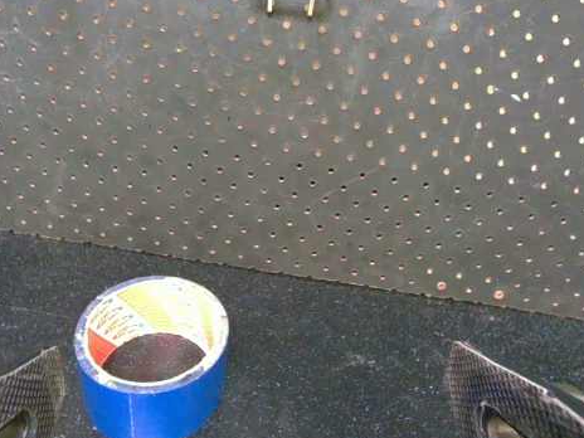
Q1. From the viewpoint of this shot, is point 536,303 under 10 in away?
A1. no

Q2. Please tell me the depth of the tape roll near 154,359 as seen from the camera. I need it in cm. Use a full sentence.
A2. From the viewpoint of this photo, the tape roll near 154,359 is 27.3 cm away.

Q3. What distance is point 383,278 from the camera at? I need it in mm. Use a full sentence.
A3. The distance between the lens and point 383,278 is 376 mm.

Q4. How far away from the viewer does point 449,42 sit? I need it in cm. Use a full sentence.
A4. Relative to the camera, point 449,42 sits at a depth of 30.1 cm.

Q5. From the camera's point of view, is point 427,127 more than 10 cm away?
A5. yes

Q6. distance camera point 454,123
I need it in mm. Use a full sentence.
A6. Point 454,123 is at a depth of 322 mm.

